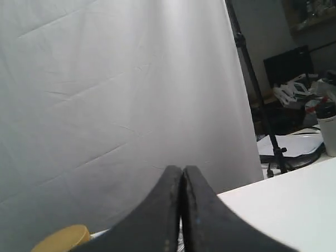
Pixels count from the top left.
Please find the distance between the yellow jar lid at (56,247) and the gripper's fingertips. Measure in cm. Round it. About 39cm.
